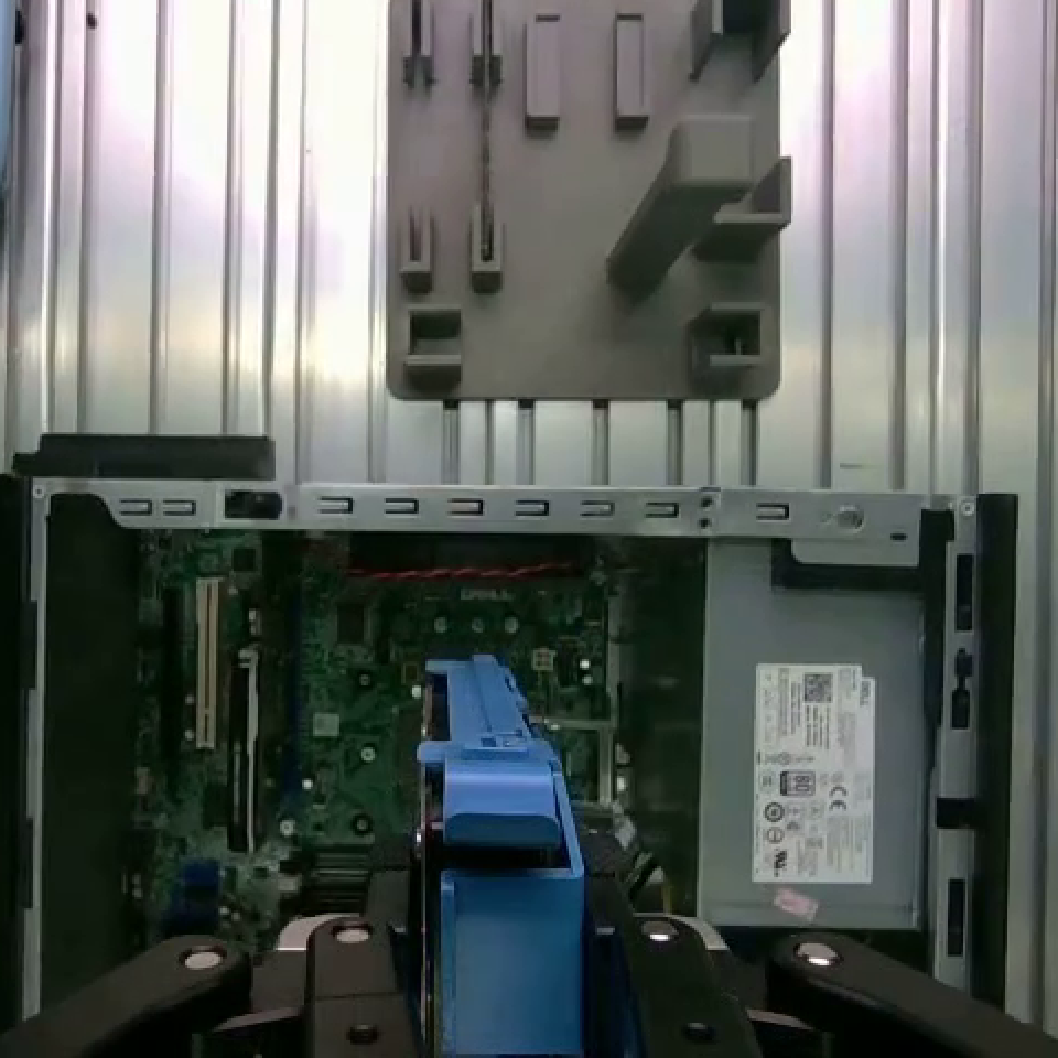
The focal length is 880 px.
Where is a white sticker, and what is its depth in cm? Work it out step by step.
Location: (814, 794)
Edge pixels: (812, 883), (816, 667)
Apparent size = √((816 - 812)² + (883 - 667)²) = 216 px
Physical size ≈ 7.7 cm
Distance = focal length · physical size / apparent size = 880 · 7.7 / 216 = 31.4 cm
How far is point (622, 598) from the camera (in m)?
0.448
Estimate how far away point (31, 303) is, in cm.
47.7
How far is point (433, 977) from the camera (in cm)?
12.9
